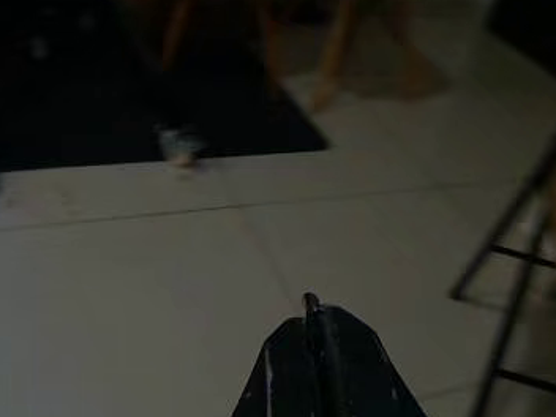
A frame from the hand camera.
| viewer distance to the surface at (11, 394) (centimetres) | 94.7 |
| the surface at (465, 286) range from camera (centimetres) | 123.8 |
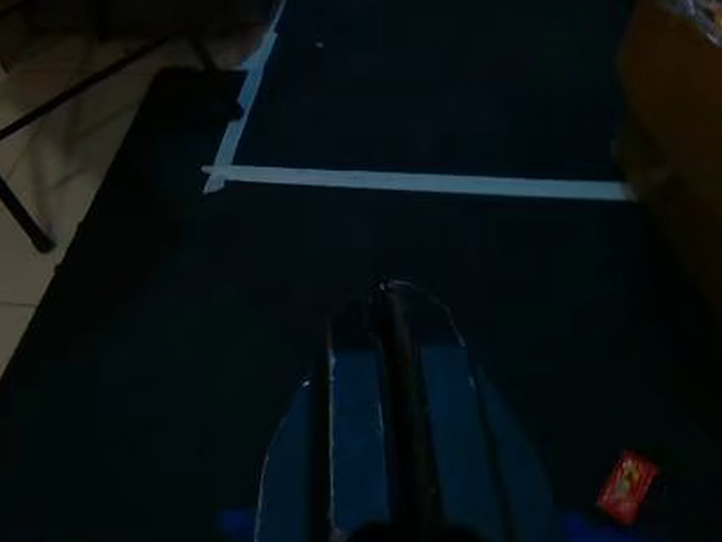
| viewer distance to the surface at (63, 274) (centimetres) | 104.2 |
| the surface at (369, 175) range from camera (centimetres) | 113.1 |
